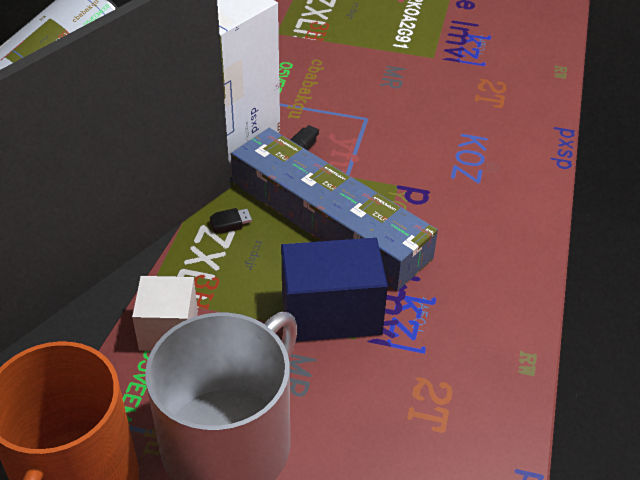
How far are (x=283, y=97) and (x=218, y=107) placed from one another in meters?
0.176

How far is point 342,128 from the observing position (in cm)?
90.1

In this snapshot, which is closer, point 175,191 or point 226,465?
point 226,465

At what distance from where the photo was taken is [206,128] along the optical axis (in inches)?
30.25

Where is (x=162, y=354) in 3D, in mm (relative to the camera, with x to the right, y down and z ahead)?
(-104, 75, 614)

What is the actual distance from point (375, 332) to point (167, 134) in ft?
0.736

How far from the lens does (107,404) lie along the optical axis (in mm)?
625

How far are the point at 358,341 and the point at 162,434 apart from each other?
0.613 ft

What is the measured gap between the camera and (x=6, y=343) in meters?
0.707

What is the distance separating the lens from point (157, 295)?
2.291 ft

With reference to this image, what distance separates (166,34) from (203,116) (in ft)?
0.315

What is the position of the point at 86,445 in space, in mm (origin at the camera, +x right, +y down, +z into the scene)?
(-137, 120, 546)

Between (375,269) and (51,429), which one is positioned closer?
(51,429)

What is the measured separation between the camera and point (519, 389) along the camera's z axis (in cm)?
69.4

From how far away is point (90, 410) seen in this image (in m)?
0.641

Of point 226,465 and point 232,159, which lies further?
point 232,159

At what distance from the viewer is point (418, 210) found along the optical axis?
82.4 cm

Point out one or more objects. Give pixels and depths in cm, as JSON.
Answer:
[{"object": "box", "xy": [332, 203], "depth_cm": 77.5}, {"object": "plug", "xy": [229, 220], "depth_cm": 79.7}]
